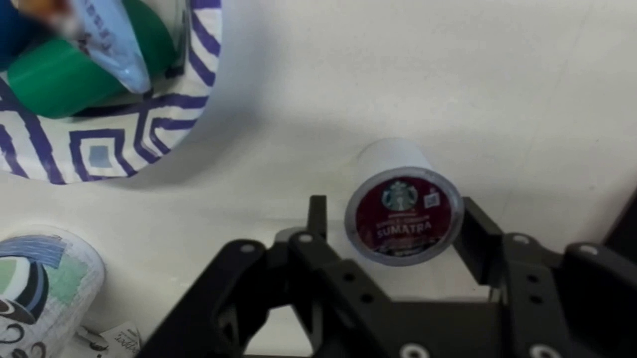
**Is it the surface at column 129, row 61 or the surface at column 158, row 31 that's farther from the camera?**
the surface at column 158, row 31

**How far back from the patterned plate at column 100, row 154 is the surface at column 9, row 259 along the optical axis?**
about 33 mm

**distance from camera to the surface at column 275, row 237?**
about 210 mm

